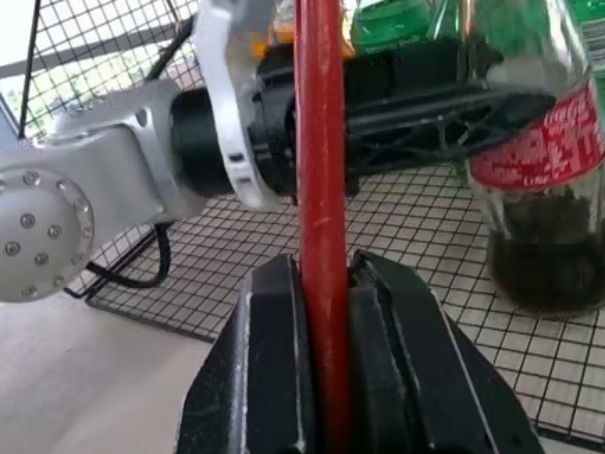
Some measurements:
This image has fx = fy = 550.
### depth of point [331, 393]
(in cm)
about 7.2 centimetres

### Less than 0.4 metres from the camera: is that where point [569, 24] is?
yes

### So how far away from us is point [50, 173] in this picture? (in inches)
about 7.8 inches

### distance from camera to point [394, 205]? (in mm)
about 385 millimetres

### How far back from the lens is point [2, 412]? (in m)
about 0.326 metres

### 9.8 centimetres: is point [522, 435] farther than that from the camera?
no

